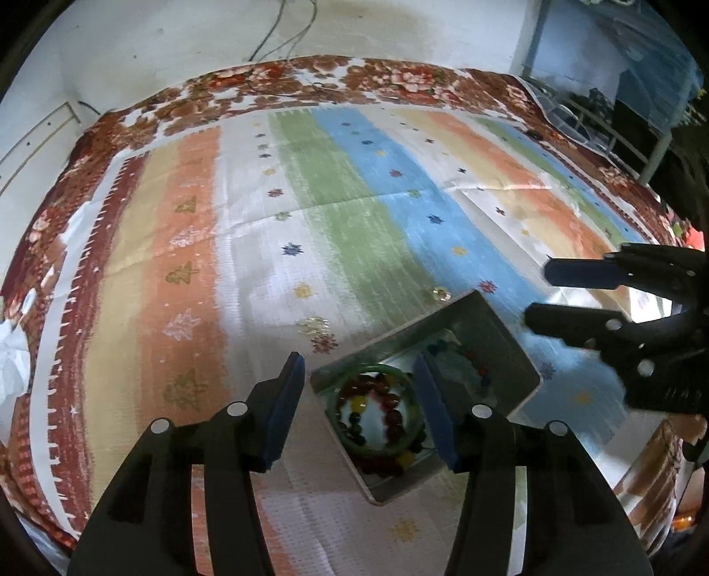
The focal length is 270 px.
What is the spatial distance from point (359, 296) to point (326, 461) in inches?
6.26

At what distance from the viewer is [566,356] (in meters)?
0.232

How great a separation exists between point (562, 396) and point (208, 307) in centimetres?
37.3

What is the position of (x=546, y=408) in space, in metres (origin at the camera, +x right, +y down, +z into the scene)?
(0.183, 0.114, 0.202)

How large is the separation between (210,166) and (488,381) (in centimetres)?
51.7

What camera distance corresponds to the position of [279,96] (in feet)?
2.087

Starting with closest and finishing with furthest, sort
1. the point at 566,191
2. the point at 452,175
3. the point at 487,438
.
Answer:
the point at 487,438 < the point at 452,175 < the point at 566,191

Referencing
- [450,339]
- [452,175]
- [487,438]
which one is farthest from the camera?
[452,175]

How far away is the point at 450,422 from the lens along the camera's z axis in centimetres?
7.4

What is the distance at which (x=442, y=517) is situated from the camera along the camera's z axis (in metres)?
0.153

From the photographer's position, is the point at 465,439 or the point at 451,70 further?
the point at 451,70

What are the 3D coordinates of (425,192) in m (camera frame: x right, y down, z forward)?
(0.101, -0.151, 0.387)

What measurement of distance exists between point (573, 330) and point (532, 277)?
0.789 feet

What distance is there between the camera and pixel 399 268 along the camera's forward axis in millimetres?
299

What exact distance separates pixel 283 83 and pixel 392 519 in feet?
3.455

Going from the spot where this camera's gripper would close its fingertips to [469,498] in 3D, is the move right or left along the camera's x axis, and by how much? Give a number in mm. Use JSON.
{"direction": "right", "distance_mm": 26}

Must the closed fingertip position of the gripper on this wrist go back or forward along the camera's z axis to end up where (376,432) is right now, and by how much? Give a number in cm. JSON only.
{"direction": "forward", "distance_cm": 6.4}

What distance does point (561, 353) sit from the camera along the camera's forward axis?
23.4 cm

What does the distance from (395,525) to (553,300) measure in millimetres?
293

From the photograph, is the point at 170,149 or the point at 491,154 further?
the point at 491,154

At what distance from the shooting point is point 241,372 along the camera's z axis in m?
0.210

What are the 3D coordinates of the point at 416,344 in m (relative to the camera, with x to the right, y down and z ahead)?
(0.050, 0.046, 0.231)

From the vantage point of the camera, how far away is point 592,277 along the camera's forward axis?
11.9 centimetres

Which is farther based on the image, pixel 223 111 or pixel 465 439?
pixel 223 111

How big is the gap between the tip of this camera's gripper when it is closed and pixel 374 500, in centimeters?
8.0

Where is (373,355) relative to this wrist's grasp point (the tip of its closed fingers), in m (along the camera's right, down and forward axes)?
(0.010, 0.011, 0.063)

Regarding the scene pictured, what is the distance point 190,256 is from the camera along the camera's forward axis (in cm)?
27.8
